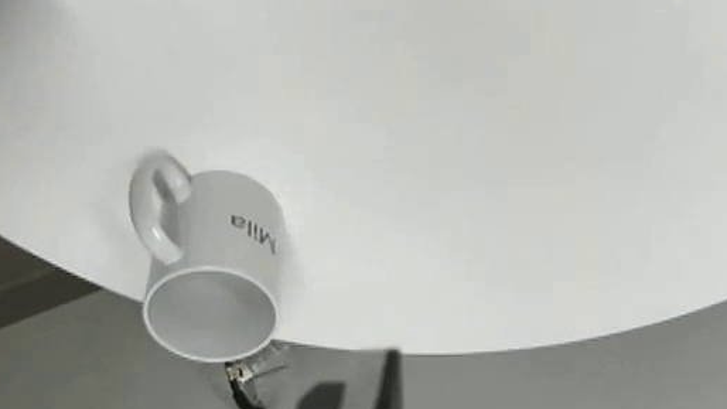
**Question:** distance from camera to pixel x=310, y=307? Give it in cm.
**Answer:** ~74.7 cm

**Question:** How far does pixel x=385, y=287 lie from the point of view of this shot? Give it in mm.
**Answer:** ~738 mm

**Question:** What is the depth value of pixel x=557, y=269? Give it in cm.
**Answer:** ~73.1 cm

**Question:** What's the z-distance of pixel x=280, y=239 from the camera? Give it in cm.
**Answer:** ~67.3 cm

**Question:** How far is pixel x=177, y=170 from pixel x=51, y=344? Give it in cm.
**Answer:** ~101.9 cm

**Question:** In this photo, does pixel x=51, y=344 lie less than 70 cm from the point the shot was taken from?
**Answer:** no

